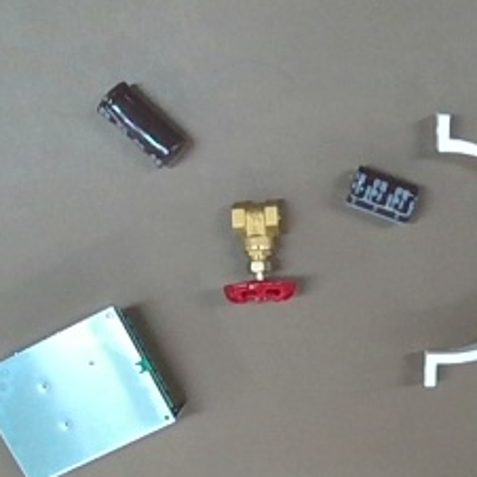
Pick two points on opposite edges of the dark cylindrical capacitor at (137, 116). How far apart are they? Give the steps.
Actual span ≈ 6.4 cm
Endpoints: (111, 93), (180, 155)
Span in the image = √((180 - 111)² + (155 - 93)²) = 93 px
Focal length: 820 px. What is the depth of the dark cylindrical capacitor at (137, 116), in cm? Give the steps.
Depth = focal length × actual span / span in the image = 820 × 6.4 / 93 = 56.4 cm
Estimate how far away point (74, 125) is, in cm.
61.0
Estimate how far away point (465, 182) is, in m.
0.600
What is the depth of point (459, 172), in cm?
59.8
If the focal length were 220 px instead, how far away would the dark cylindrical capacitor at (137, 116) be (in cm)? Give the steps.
Depth = focal length × actual span / span in the image = 220 × 6.4 / 93 = 15.1 cm
